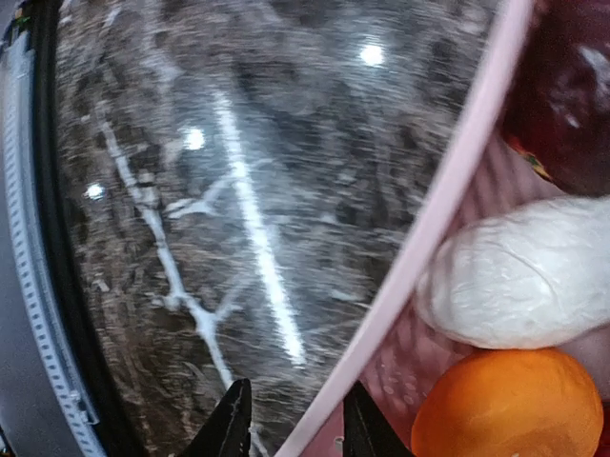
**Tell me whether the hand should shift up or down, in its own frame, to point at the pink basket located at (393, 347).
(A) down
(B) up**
(A)

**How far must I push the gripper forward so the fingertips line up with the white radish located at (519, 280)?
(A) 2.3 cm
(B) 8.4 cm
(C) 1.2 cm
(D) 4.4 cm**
(C)

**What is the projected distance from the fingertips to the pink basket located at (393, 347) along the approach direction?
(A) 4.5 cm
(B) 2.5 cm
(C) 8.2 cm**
(A)

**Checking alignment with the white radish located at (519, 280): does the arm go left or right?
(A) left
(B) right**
(B)

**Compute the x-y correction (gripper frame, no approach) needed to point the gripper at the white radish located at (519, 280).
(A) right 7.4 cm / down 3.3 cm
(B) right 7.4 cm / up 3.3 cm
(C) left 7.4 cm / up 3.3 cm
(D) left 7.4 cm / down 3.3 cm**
(B)

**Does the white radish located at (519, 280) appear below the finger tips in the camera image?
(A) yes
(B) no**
(B)

